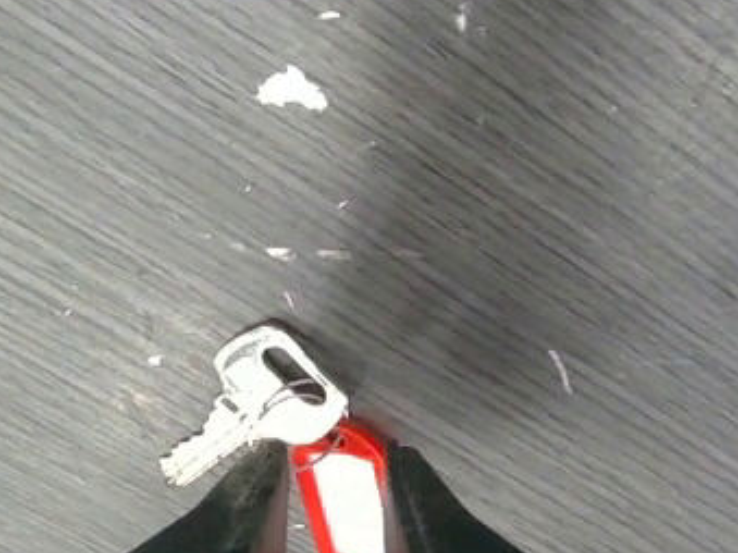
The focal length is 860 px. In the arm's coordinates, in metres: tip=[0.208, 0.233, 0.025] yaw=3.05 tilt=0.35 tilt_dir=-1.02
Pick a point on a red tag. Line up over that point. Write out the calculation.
Red tag: pixel (340, 471)
Spot straight below the gripper: (349, 415)
Offset right in the image: about -0.003 m
Offset up in the image: about -0.015 m
Image right, in the arm's axes = (cos(yaw), sin(yaw)) = (cos(3.05), sin(3.05)) = (-0.996, 0.091)
Image up, in the arm's axes = (-sin(yaw), cos(yaw)) = (-0.091, -0.996)
Move = offset right * image right + offset up * image up = -0.003 * (-0.996, 0.091) + (-0.015) * (-0.091, -0.996) = (0.004, 0.015) m
Goal = tip + move = (0.208, 0.233) + (0.004, 0.015) = (0.212, 0.248) m
Distance to move = sqrt(0.004^2 + 0.015^2) = 0.016 m
Already lined up (within 0.02 m)? 0.016 < 0.02, so yes
